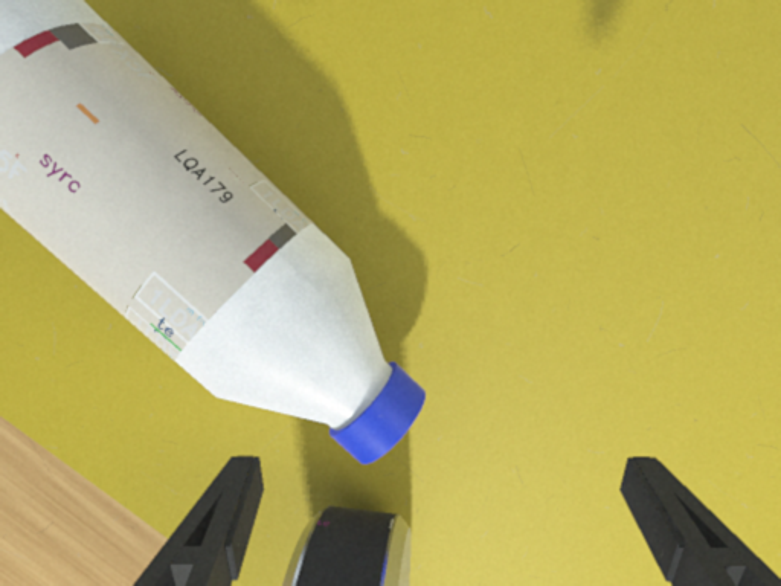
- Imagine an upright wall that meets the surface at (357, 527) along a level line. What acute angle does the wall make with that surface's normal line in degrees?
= 77
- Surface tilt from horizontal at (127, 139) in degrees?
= 44
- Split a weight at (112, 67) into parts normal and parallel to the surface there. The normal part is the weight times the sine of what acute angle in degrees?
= 21
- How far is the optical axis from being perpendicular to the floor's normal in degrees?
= 69
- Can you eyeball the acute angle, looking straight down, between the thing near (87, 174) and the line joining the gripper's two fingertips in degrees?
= 44
